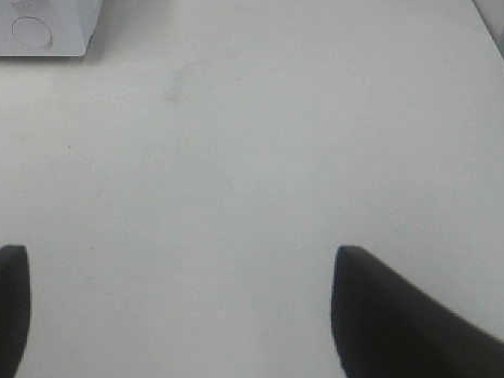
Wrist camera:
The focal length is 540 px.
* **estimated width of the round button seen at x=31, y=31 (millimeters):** 37
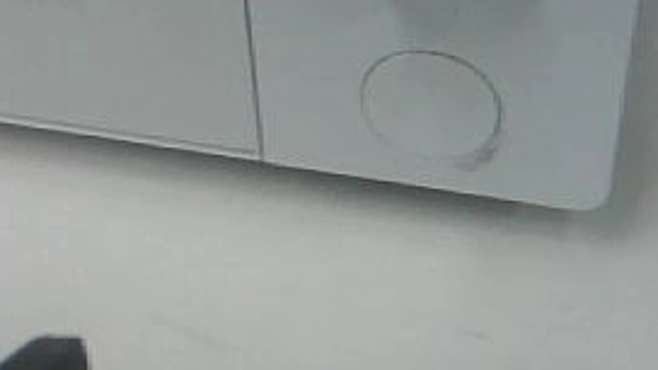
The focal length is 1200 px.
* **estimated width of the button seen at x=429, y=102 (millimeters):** 36
